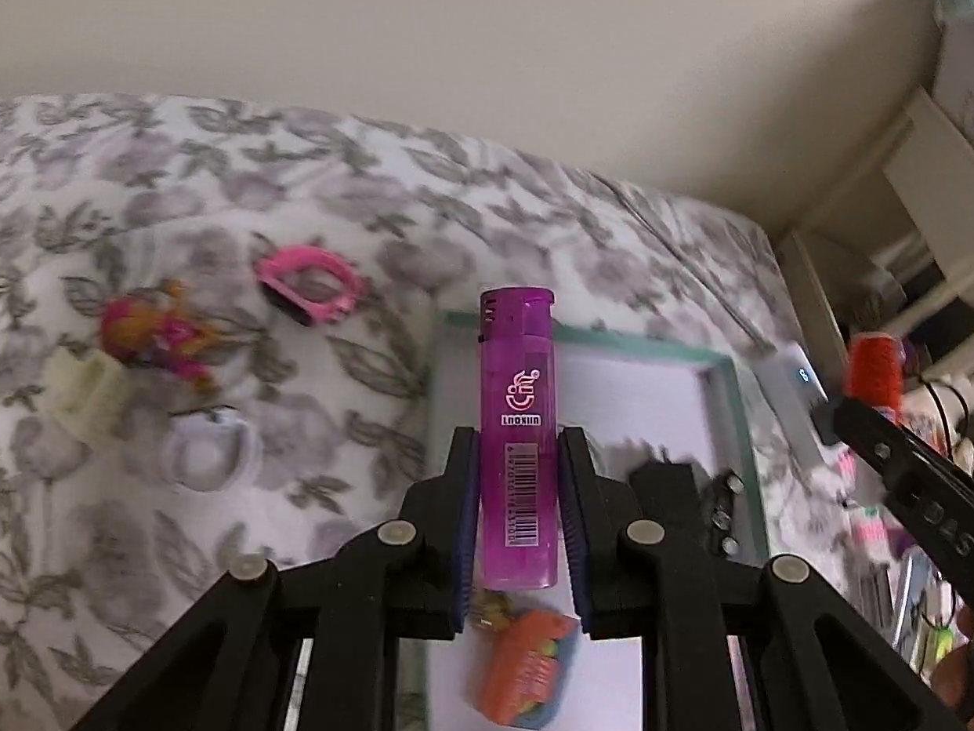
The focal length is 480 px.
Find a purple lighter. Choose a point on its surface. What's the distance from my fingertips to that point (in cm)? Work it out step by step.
Where the fingertips would meet: at (512, 445), depth ~ 13.1 cm
Purple lighter: at (516, 348), depth ~ 12.0 cm
Ahead = object depth - fingertip depth = 12.0 - 13.1 = -1.1 cm
Right of the fingertips ~ 0.1 cm
Down from the fingertips ~ -2.8 cm
Total distance = sqrt(ahead**2 + right**2 + down**2) = sqrt((-1.1)**2 + 0.1**2 + (-2.8)**2) = 3.0 cm
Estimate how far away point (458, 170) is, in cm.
39.8
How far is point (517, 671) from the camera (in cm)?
19.5
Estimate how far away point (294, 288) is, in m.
0.29
